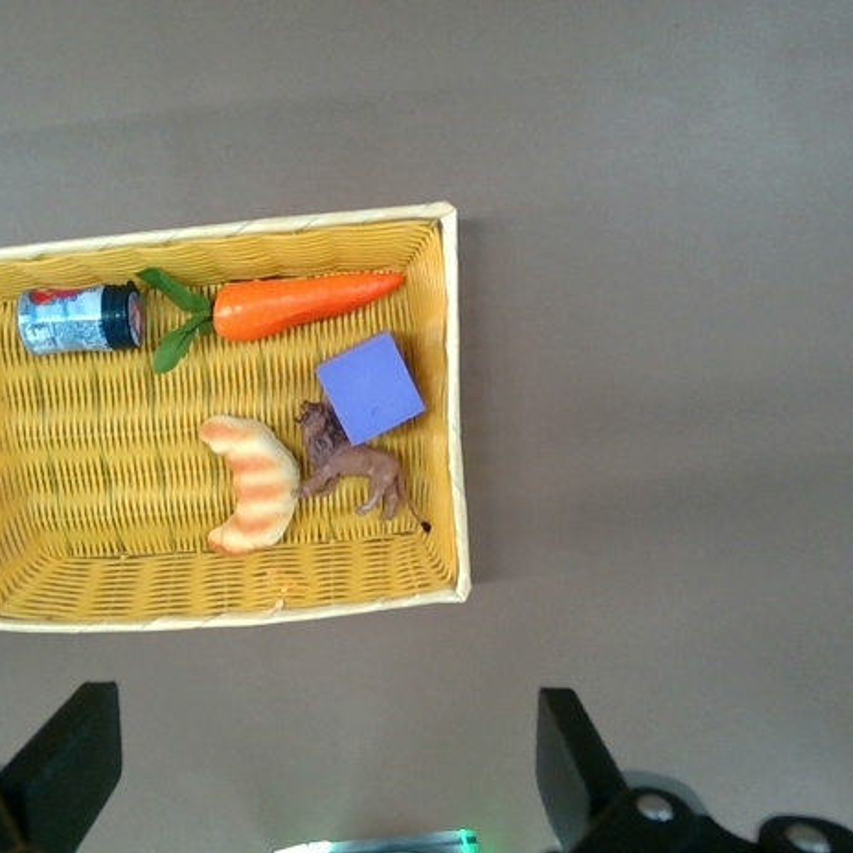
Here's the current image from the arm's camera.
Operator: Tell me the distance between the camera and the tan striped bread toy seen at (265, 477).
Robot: Approx. 54.4 cm.
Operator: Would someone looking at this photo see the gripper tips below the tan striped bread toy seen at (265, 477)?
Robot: Yes.
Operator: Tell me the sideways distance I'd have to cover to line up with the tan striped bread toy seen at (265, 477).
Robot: 7.5 cm to the left.
